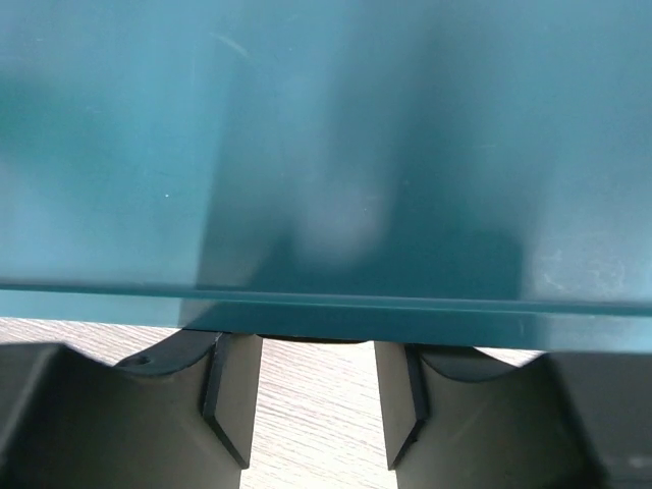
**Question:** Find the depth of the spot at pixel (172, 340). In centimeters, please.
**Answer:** 9.0 centimeters

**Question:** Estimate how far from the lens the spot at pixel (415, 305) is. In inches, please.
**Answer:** 3.3 inches

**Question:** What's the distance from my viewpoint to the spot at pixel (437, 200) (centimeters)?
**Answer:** 8.5 centimeters

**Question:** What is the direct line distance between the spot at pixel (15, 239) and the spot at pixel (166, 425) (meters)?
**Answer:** 0.074 meters

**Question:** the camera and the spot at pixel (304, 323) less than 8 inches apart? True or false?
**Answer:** true

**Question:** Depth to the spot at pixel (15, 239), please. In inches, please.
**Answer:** 3.9 inches

